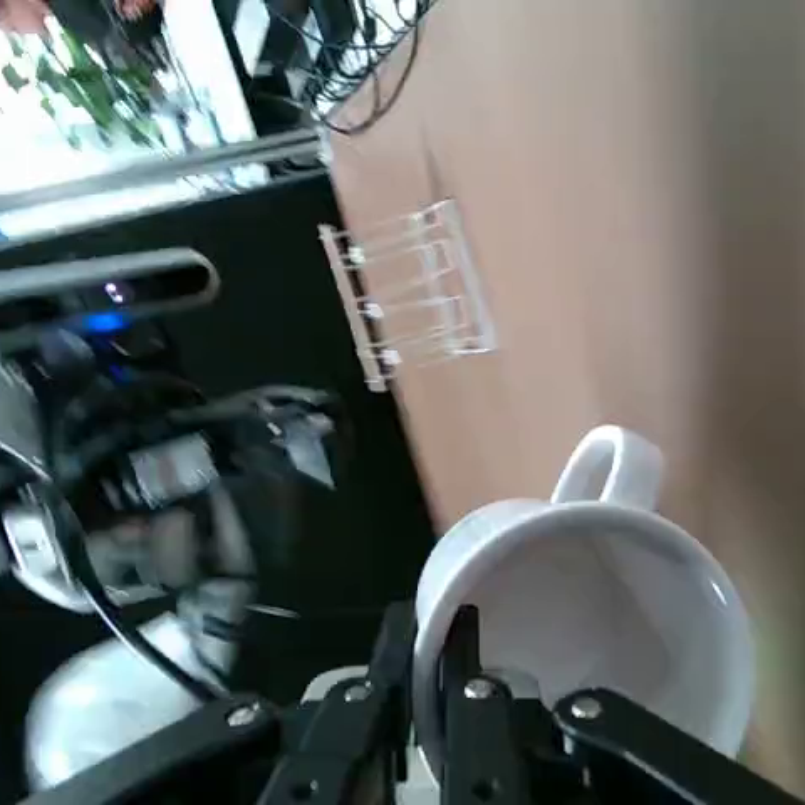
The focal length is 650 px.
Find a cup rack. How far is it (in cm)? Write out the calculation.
Location: (410, 285)
Endpoints: (388, 220), (433, 363)
Apparent size = √((433 - 388)² + (363 - 220)²) = 150 px
Physical size ≈ 26.6 cm
Distance from the camera = focal length × physical size / apparent size = 650 × 26.6 / 150 = 115.3 cm
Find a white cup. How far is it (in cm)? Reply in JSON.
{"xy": [596, 594], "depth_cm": 17.9}
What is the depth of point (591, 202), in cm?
67.7
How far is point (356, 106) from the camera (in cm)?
110.6
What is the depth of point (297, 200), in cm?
139.9
